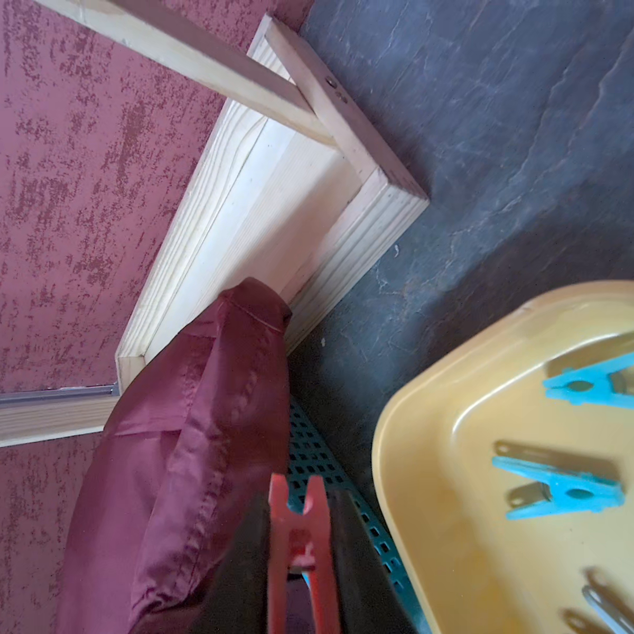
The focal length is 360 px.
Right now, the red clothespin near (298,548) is 0.9 inches from the gripper tips.
